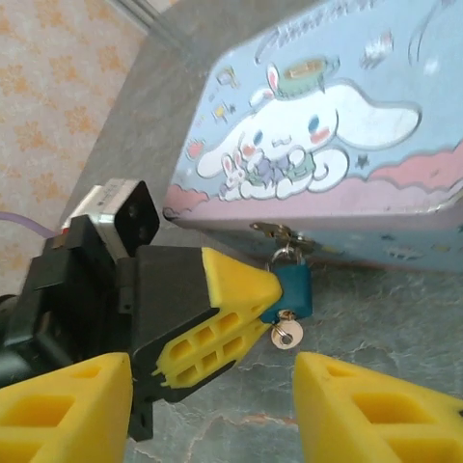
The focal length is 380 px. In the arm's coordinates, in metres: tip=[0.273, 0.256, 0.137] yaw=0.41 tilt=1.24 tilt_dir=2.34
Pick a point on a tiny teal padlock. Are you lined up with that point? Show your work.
Tiny teal padlock: at (294, 275)
Going straight down, the gripper lands at: (319, 399)
Error right in the image ≈ -0.017 m
Error up in the image ≈ 0.061 m
Image right, in the arm's axes = (cos(yaw), sin(yaw)) = (cos(0.41), sin(0.41)) = (0.917, 0.399)
Image up, in the arm's axes = (-sin(yaw), cos(yaw)) = (-0.399, 0.917)
Move = error right × image right + error up × image up = -0.017 × (0.917, 0.399) + 0.061 × (-0.399, 0.917) = (-0.040, 0.049) m
New position = tip + move = (0.273, 0.256) + (-0.040, 0.049) = (0.233, 0.305) m
Length of the move = √((-0.040)² + 0.049²) = 0.063 m
Lined up (within 0.02 m)? 0.063 ≥ 0.02, so no
